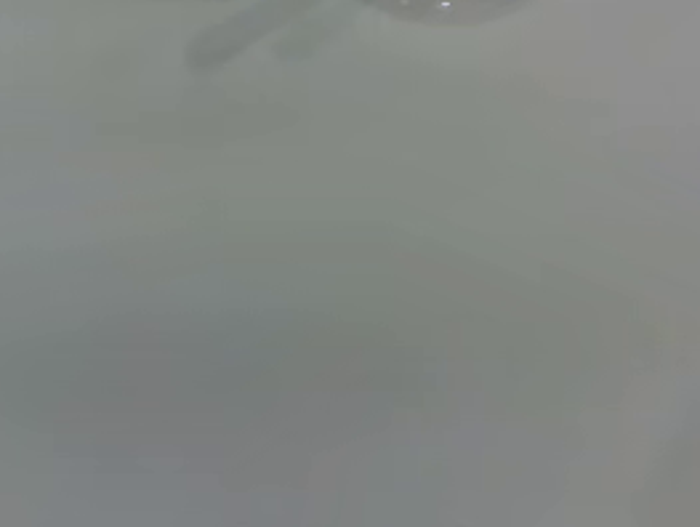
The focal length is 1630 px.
From where this photo was taken, how far away is the spot at [512, 469]?
=> ~497mm.
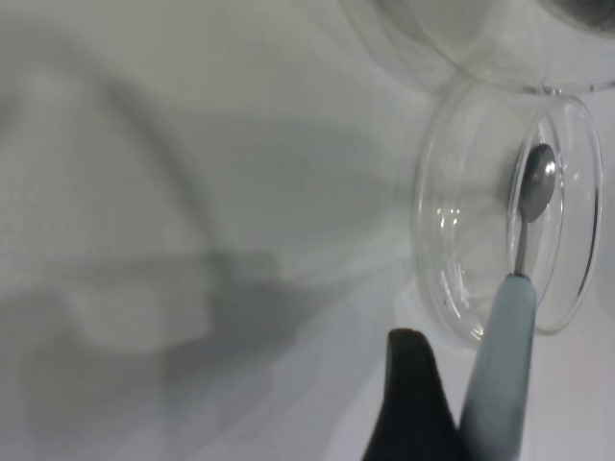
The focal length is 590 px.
From where this photo was taken, how far away is the spot at [58, 191]?
=> ~104mm.
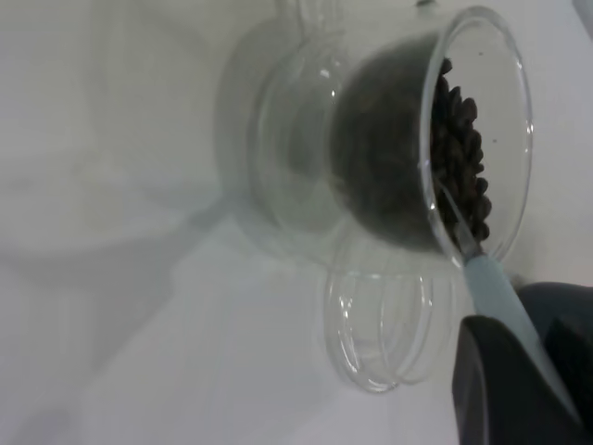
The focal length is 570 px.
From where this photo was taken, how far away is the spot at [170, 231]?
=> ~199mm.
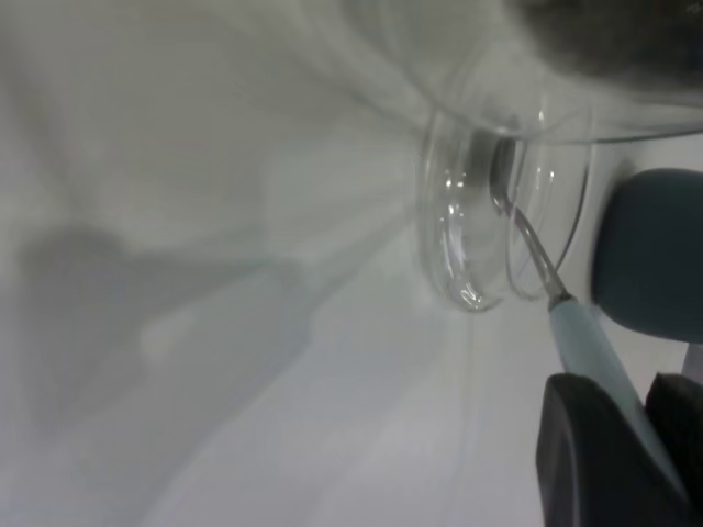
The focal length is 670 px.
From where this photo was taken, how far away is the spot at [478, 426]?
=> ~291mm.
